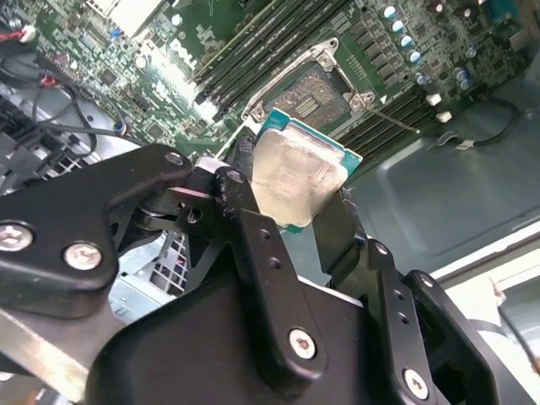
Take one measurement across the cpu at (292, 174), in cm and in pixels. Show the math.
Real span: about 4.1 cm
Edge pixels: (253, 151), (330, 196)
Span in pixels = sqrt((330 - 253)^2 + (196 - 151)^2) = 89 px
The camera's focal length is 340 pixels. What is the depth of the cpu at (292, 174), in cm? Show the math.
Depth = focal length * real span / span in pixels = 340 * 4.1 / 89 = 15.7 cm
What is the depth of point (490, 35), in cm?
26.0
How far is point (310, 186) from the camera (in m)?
0.148
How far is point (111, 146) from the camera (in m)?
0.338
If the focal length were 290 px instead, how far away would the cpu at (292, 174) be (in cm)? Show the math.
Depth = focal length * real span / span in pixels = 290 * 4.1 / 89 = 13.4 cm
